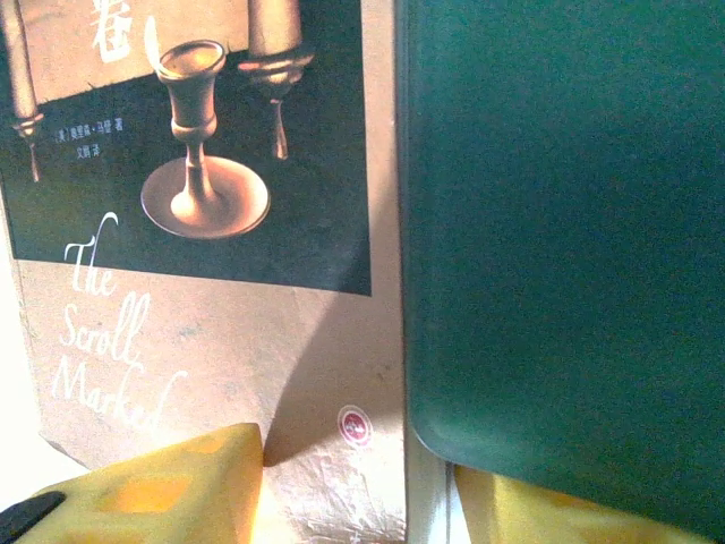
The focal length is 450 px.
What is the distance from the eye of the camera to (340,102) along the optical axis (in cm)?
6.7

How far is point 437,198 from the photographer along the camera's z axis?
62 mm

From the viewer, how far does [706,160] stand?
4.7 centimetres

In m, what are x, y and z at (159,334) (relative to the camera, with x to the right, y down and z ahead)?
(-0.046, 0.013, 0.100)

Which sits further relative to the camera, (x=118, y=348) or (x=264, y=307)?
(x=118, y=348)

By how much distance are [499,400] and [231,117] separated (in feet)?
0.21

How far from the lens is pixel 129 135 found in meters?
0.09

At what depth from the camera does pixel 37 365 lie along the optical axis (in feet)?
0.43

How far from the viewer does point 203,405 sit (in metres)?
0.10

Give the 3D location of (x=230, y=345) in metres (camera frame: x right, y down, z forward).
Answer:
(-0.026, 0.014, 0.089)

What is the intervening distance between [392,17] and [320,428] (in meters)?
0.07

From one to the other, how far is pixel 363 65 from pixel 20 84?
0.10 meters

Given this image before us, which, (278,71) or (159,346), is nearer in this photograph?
(278,71)

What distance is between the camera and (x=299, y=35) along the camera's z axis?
6.8cm

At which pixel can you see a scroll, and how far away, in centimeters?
[205, 227], 8.7 centimeters

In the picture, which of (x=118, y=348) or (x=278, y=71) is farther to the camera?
(x=118, y=348)

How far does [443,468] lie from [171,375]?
6.2 cm

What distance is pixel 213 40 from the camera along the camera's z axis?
0.254 feet
